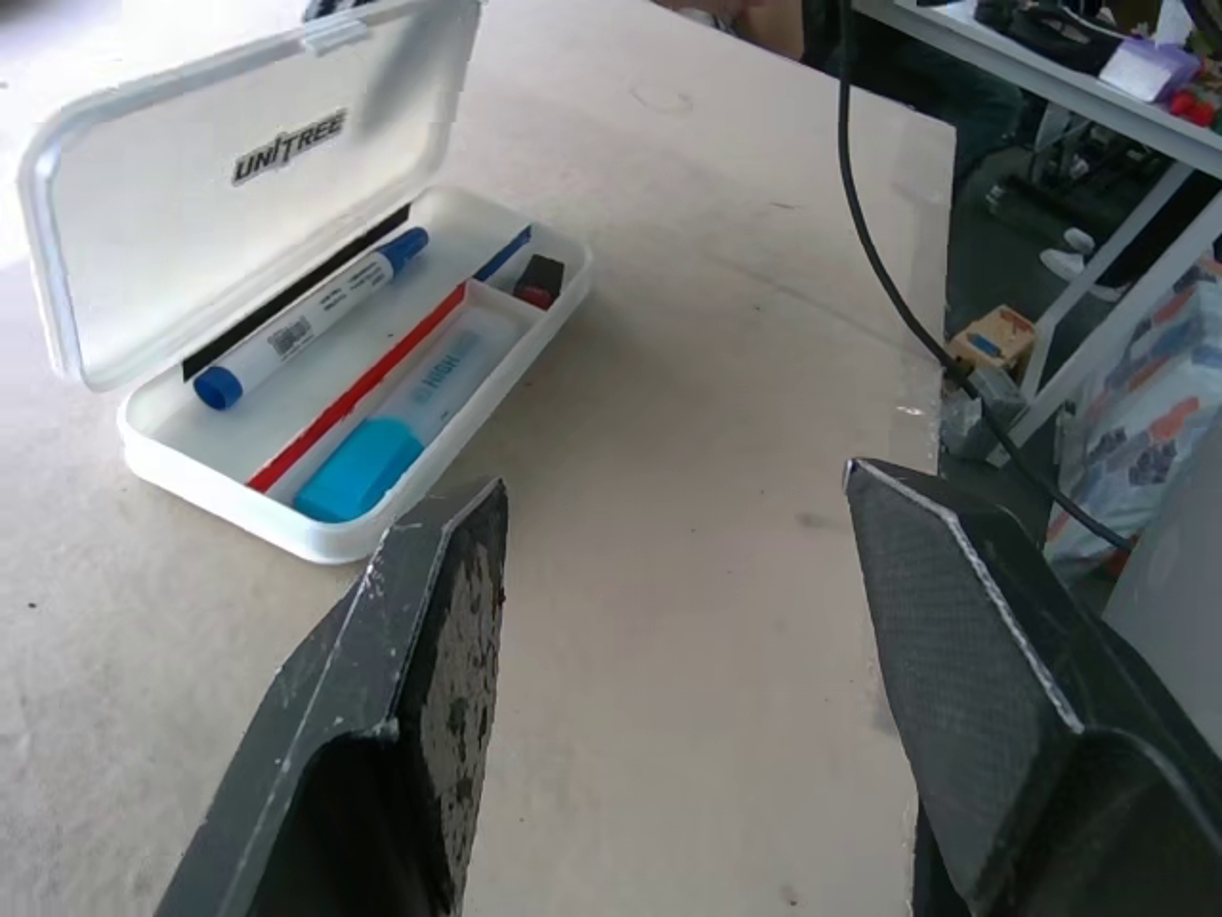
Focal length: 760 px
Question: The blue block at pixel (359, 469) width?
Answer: 2.0 centimeters.

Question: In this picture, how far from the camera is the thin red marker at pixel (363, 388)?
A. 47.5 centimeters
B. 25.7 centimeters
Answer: B. 25.7 centimeters

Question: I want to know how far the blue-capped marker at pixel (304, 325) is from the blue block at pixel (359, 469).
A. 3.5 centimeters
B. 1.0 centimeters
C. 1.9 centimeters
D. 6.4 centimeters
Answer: D. 6.4 centimeters

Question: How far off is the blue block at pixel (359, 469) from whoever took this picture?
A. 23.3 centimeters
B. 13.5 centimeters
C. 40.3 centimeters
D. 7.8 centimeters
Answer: A. 23.3 centimeters

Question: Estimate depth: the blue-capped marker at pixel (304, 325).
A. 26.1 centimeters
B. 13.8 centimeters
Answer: A. 26.1 centimeters

